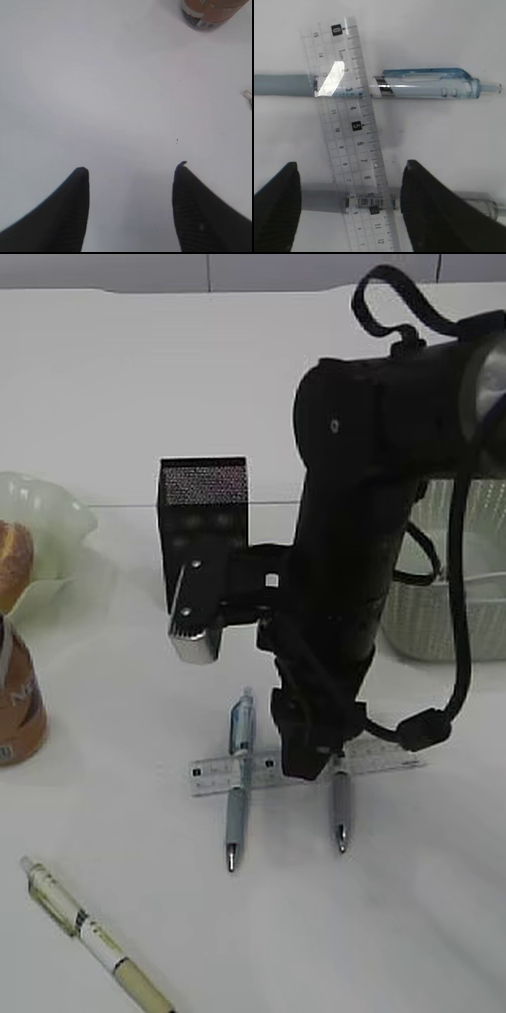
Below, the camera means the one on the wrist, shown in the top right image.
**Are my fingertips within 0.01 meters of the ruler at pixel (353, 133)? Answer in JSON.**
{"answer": false}

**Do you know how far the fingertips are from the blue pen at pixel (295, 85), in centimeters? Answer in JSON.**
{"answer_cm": 5.3}

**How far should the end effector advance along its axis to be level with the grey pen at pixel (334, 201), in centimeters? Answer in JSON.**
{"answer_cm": 1.8}

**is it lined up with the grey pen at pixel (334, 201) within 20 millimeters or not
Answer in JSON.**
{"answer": false}

